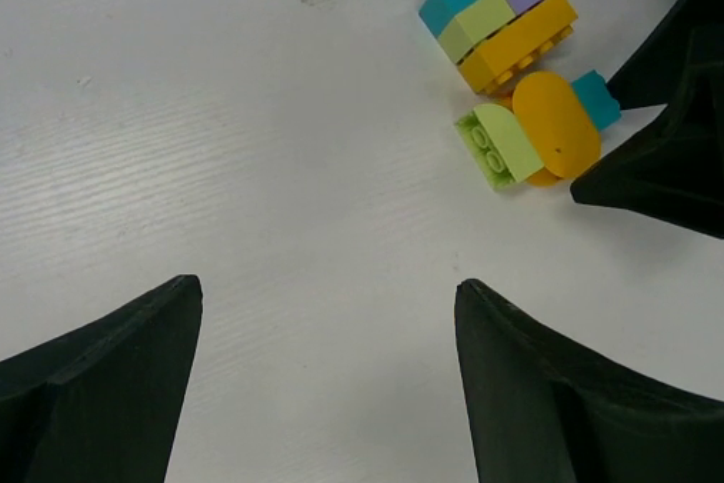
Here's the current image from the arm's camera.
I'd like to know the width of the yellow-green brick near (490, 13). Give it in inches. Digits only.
0.8
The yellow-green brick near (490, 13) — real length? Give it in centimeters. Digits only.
4.1
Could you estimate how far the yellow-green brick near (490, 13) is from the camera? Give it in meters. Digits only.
0.302
